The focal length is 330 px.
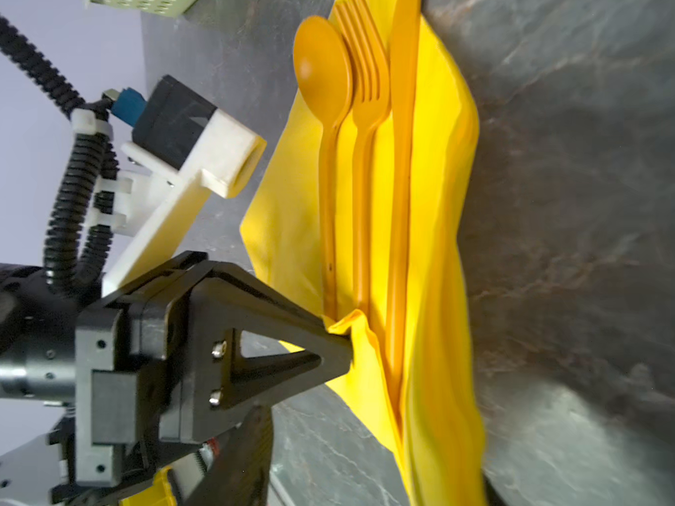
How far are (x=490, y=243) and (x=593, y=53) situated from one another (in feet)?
0.188

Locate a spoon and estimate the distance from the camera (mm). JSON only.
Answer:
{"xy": [324, 69], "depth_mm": 150}

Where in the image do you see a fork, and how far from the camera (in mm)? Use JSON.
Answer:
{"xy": [364, 95], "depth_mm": 143}

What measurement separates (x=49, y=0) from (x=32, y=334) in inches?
23.18

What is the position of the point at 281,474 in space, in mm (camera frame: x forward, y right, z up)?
(286, -45, -170)

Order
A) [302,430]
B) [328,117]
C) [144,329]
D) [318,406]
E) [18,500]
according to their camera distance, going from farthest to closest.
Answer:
1. [18,500]
2. [302,430]
3. [318,406]
4. [328,117]
5. [144,329]

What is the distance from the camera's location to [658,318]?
8.3 cm

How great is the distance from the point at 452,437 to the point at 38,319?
16.6 cm

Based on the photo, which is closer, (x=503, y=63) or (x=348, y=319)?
(x=503, y=63)

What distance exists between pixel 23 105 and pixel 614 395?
0.712 m

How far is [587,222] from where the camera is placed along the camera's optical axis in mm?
91

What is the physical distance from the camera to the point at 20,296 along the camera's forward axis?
14.7 centimetres

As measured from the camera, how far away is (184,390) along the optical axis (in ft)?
0.486

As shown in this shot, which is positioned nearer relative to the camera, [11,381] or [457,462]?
[457,462]

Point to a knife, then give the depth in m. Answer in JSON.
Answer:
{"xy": [403, 111], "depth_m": 0.127}

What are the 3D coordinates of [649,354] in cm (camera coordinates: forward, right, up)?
(8.6, 8.0, -2.4)

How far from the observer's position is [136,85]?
55.2cm

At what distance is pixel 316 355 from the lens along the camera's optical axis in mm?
173

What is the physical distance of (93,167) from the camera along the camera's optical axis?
13.2cm

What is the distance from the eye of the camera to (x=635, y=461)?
0.301ft
